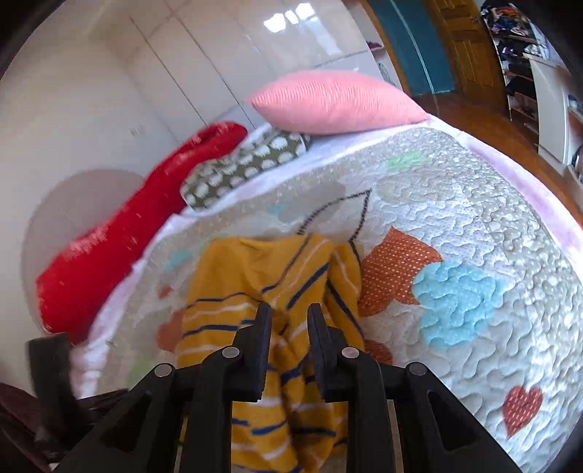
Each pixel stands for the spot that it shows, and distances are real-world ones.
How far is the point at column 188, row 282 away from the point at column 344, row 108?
Just about 47.1 cm.

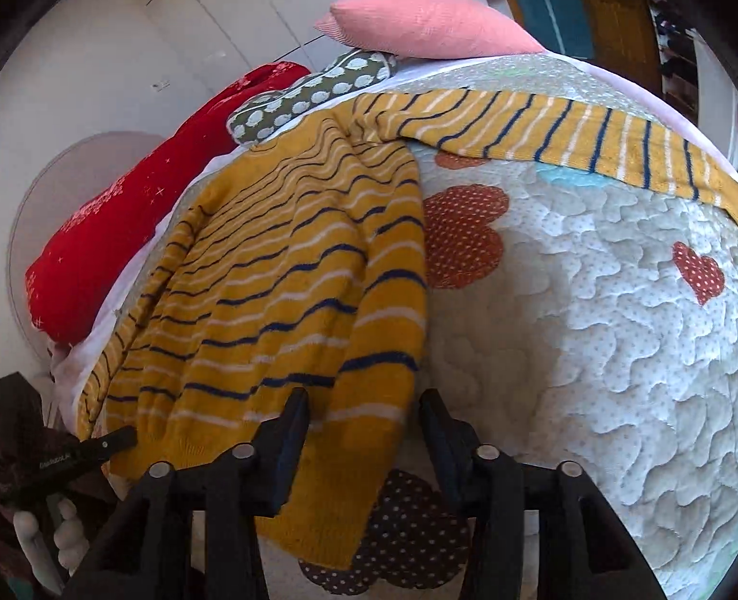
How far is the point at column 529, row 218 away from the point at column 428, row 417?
Just about 12.9 cm.

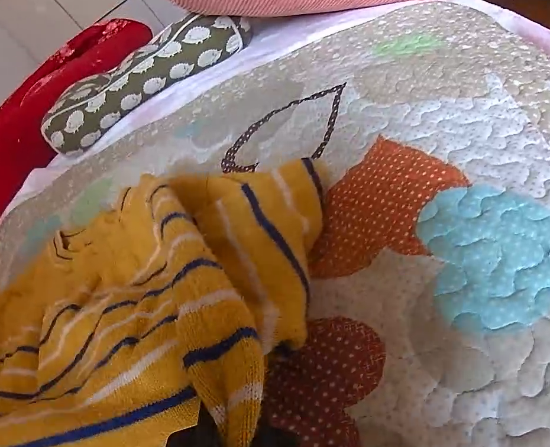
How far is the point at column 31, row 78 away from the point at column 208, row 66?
Just about 95.8 cm.

